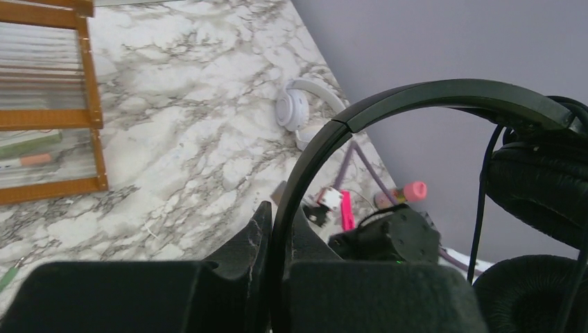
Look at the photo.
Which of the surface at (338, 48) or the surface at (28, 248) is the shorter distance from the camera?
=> The surface at (28, 248).
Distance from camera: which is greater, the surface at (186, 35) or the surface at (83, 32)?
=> The surface at (186, 35).
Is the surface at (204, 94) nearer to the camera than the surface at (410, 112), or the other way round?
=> The surface at (204, 94).
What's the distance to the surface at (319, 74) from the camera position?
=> 77.7 centimetres.
